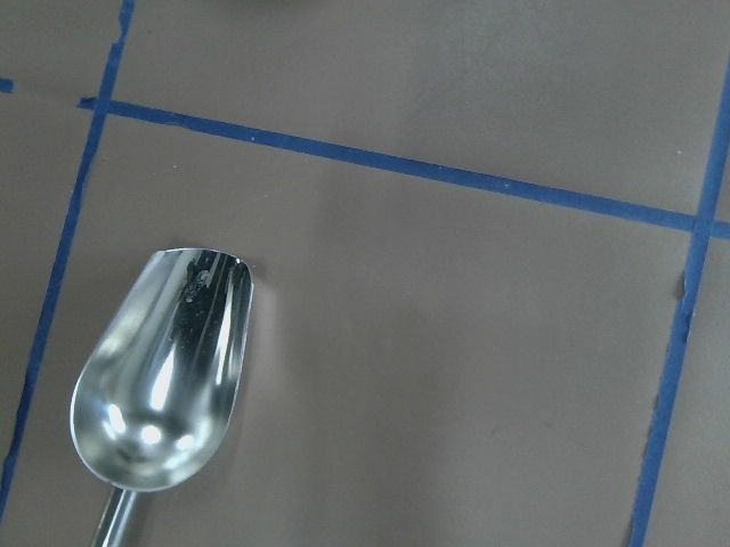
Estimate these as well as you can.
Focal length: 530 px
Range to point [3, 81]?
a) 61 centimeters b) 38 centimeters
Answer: b
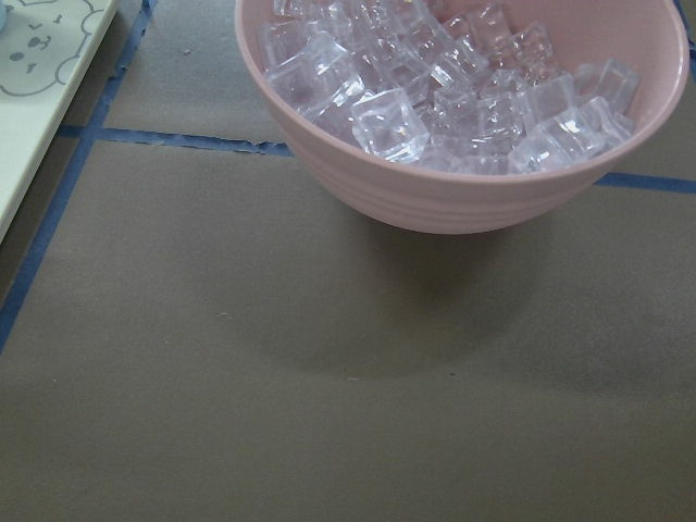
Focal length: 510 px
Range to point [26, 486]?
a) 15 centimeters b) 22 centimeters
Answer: b
